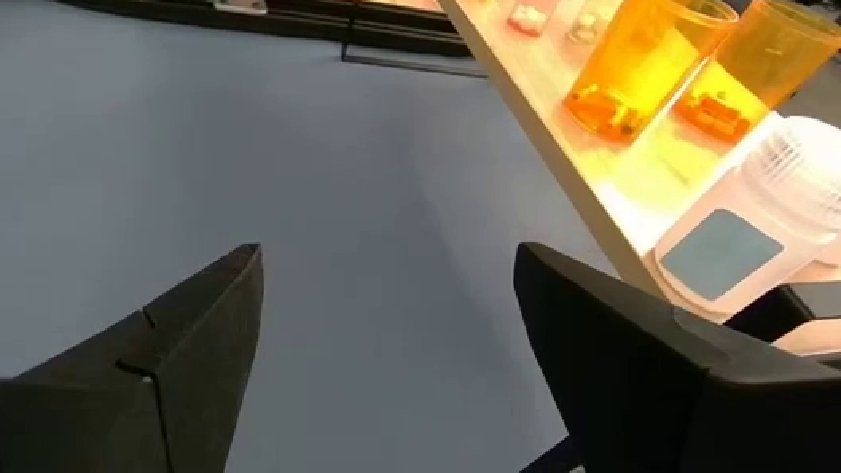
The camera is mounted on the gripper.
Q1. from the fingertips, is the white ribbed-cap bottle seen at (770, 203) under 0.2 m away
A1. Yes.

